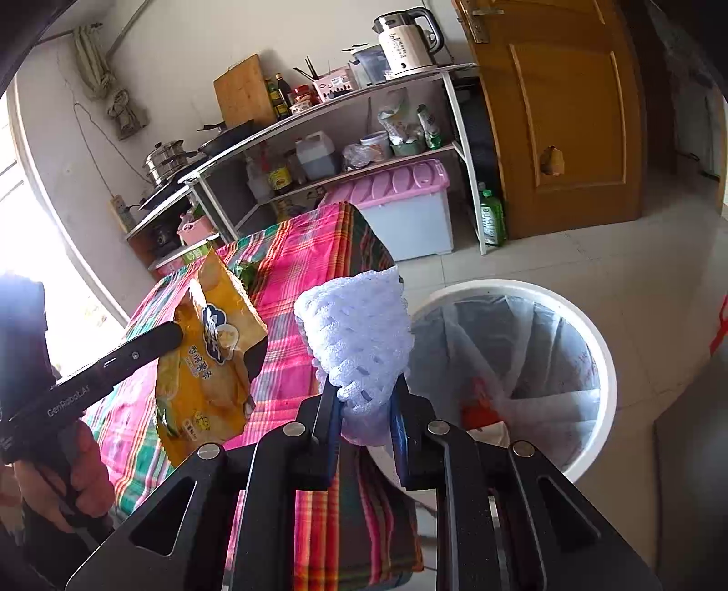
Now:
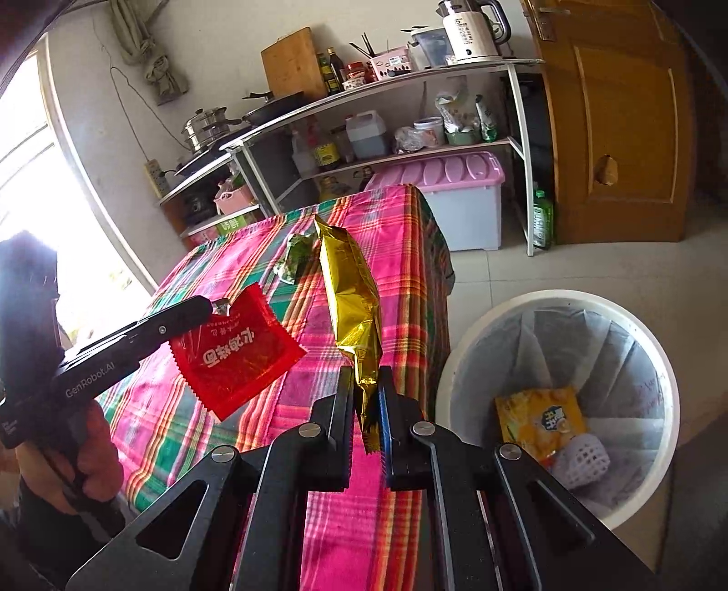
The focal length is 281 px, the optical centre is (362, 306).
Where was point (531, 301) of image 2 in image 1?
[449, 294]
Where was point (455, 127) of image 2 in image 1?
[400, 139]
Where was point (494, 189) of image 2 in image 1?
[440, 194]
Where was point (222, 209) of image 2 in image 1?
[185, 240]
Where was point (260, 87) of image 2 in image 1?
[214, 117]
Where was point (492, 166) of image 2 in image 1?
[438, 173]
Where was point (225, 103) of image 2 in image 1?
[182, 135]
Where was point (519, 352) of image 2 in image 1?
[449, 344]
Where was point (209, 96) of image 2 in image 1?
[167, 128]
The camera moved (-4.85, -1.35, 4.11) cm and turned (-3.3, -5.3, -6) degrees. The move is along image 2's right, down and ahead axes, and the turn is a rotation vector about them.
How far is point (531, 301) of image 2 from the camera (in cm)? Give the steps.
Same point in image 1: (449, 294)
Lens distortion: too large to triangulate
Depth: about 25.0 cm
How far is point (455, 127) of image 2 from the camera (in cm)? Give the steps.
Same point in image 1: (400, 139)
Lens distortion: too large to triangulate
Depth: about 89.4 cm
